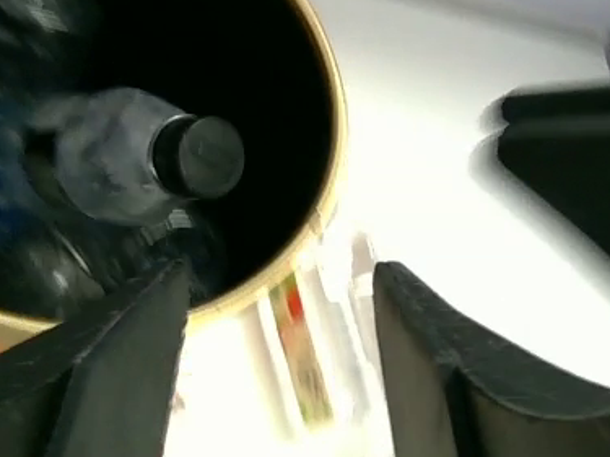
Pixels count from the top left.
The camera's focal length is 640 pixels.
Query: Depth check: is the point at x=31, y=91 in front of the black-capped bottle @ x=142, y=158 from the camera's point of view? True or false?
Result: false
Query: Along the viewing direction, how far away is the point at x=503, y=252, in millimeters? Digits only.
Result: 684
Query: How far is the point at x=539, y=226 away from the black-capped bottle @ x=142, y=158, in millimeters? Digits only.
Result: 569
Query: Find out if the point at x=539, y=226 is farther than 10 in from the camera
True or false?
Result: true
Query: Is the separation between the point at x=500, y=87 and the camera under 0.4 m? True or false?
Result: false
